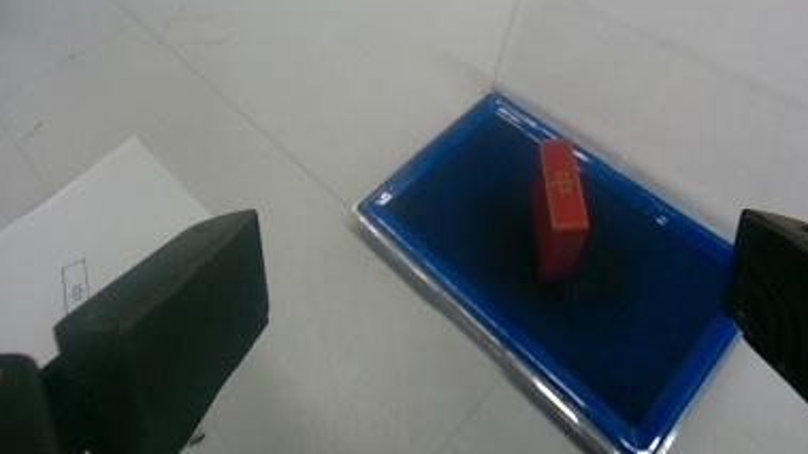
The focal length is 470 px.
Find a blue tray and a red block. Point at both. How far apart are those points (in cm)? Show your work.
Blue tray: at (649, 412), depth ≈ 14.3 cm
Red block: at (559, 207), depth ≈ 13.4 cm
Offset across the image ≈ 7.0 cm
Depth offset = 14.3 − 13.4 = 0.9 cm
Straight-line distance = √(offset across the image² + depth offset²) = √(7.0² + 0.9²) = 7.1 cm
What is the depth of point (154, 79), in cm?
25.9
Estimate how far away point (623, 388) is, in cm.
14.7
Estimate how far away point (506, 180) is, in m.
0.190
